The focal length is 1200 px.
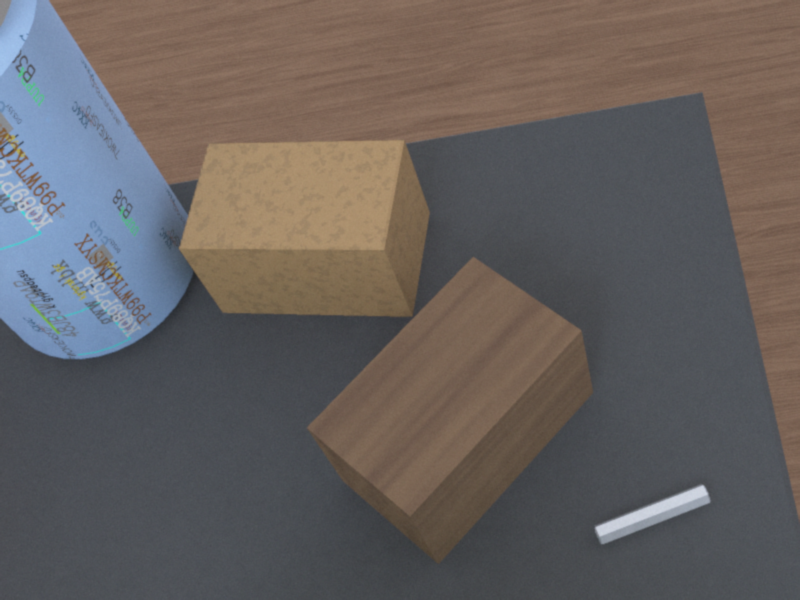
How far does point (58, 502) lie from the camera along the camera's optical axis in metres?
0.397

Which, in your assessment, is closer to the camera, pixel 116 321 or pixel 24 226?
pixel 24 226

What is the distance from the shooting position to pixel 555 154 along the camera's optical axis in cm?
42.4

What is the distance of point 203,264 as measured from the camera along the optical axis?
0.392 m

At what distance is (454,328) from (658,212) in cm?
9.6

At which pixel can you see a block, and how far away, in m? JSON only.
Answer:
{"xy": [455, 407], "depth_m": 0.337}

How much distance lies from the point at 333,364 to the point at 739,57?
129.7 cm

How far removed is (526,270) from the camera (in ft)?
1.321

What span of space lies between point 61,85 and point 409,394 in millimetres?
132

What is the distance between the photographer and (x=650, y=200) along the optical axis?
40.6 cm

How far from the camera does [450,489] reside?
0.334m

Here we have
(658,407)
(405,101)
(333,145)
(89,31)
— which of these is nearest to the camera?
(658,407)

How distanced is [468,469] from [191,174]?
138.7cm

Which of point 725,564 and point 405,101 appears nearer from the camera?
point 725,564

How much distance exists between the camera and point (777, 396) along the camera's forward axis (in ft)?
4.314

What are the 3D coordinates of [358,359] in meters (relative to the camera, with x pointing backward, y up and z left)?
(-0.399, -0.020, 0.014)

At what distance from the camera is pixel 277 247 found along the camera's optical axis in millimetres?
377

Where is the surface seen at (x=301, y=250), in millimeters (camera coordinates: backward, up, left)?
(-375, 15, 31)
